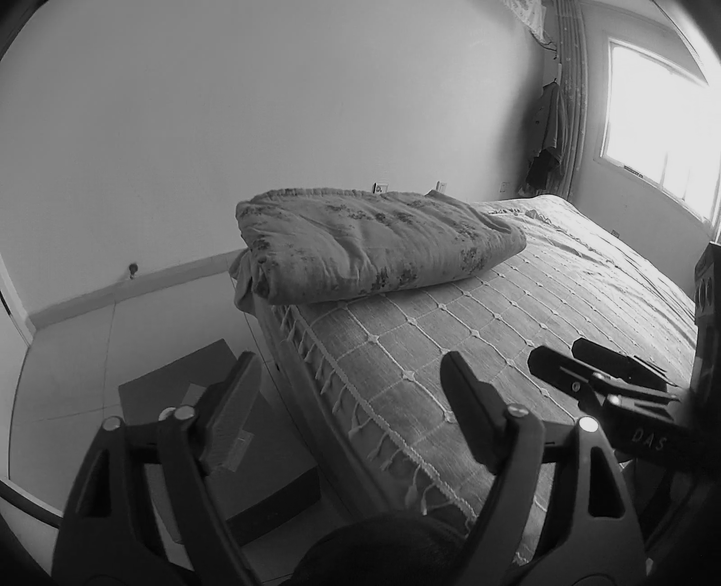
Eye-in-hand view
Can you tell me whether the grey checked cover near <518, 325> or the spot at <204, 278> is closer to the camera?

The grey checked cover near <518, 325>

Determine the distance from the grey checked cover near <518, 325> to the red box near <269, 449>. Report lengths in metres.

0.441 m

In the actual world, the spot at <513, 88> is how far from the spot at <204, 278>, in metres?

2.516 m

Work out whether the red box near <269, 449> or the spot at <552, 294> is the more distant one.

The spot at <552, 294>

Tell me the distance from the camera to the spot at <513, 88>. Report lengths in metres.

1.500 m

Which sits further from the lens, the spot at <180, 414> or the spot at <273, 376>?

The spot at <273, 376>

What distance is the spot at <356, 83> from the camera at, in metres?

1.020 m

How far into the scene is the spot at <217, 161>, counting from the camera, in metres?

0.920 m

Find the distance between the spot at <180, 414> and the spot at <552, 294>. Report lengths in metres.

0.659 m

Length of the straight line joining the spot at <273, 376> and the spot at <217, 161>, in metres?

0.825 m

